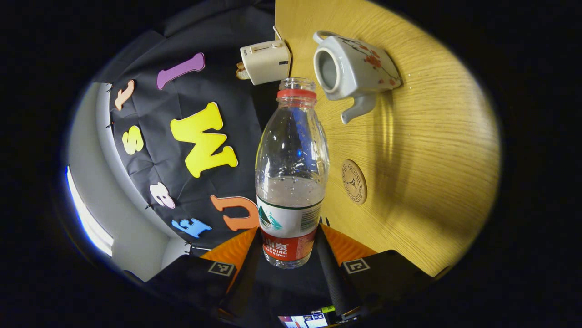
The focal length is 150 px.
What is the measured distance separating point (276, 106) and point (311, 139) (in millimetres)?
561

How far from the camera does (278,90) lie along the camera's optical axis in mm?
556

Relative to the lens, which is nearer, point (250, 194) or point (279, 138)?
point (279, 138)

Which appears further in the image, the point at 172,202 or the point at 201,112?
the point at 172,202

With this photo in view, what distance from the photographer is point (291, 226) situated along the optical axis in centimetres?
9.9

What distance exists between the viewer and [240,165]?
0.647 m

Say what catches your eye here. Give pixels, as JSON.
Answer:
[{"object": "open teapot", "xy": [350, 68]}, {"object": "coaster", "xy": [354, 181]}]

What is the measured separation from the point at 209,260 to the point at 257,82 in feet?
1.874

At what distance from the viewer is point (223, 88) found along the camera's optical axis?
1.718 ft

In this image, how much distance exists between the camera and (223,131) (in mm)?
590

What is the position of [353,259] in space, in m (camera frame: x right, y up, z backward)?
(0.039, -0.066, -0.067)

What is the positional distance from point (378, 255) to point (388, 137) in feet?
0.535

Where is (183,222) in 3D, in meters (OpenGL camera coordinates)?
(-0.807, -0.473, -0.801)

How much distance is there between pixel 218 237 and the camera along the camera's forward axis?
835mm

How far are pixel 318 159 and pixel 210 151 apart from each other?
65.3 cm

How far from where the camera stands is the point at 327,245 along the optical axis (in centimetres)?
9.6

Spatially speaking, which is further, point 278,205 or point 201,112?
point 201,112

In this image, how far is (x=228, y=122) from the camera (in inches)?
22.80
